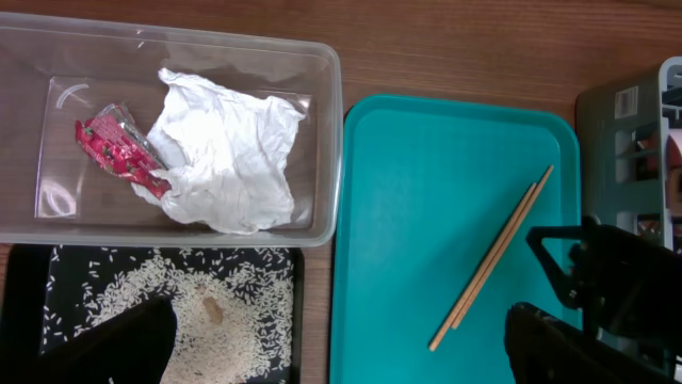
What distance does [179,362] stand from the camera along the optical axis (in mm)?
358

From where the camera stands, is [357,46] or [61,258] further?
[357,46]

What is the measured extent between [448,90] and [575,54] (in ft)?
0.664

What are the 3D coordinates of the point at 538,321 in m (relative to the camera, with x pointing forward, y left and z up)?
(0.082, -0.046, -0.031)

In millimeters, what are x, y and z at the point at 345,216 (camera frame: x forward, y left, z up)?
(401, -3, -26)

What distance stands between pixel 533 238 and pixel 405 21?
30.5cm

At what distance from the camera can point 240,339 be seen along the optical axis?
1.210 feet

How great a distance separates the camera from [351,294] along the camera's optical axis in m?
0.393

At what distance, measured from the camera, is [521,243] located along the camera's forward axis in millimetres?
431

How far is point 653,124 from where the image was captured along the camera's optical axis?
364 millimetres

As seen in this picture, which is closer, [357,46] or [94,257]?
[94,257]

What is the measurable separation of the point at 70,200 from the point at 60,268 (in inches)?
2.79

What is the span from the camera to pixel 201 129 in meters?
0.368

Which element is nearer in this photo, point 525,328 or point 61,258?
point 525,328

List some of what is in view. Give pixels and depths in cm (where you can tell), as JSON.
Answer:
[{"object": "white napkin", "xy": [230, 160], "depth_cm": 37.6}, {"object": "red wrapper", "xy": [117, 155], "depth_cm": 34.3}, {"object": "clear tub", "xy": [331, 127]}]

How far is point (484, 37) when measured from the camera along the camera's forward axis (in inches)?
18.01

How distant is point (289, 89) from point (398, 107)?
132mm

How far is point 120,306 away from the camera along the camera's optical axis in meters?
0.356
